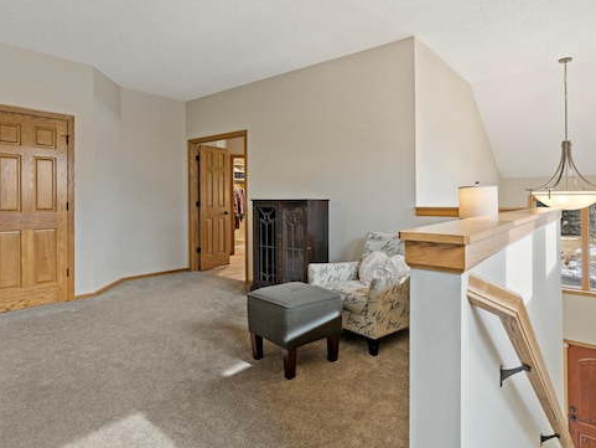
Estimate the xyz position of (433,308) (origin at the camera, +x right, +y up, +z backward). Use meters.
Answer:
(0.33, -0.20, -0.91)

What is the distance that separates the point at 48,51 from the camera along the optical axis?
4.04 m

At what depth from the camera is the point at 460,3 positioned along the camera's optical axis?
9.48 ft

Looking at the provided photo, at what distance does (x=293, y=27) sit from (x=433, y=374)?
3276 millimetres

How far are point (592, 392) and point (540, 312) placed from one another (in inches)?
195

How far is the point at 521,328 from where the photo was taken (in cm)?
105

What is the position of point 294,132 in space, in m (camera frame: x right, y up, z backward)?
(-0.04, 1.10, -4.54)

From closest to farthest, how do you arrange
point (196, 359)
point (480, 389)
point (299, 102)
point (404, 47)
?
point (480, 389)
point (196, 359)
point (404, 47)
point (299, 102)

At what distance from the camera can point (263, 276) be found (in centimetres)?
433

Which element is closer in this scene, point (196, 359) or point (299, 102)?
point (196, 359)

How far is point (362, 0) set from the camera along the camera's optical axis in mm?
2900

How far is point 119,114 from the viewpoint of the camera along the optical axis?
5.18 metres

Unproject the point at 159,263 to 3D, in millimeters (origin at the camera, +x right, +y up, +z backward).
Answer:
(-2057, -587, -5737)

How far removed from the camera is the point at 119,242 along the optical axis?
17.1 feet

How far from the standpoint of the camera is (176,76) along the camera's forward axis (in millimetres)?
4786

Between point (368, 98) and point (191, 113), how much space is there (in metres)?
3.17

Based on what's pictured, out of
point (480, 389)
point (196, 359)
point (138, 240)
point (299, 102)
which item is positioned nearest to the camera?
point (480, 389)

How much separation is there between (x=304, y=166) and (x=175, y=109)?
8.71 feet

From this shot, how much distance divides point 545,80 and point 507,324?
4.62 metres

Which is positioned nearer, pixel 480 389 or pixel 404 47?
pixel 480 389

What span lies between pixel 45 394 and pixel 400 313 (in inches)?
93.3

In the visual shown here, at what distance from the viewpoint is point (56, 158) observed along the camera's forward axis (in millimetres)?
4241

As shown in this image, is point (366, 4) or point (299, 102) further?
point (299, 102)
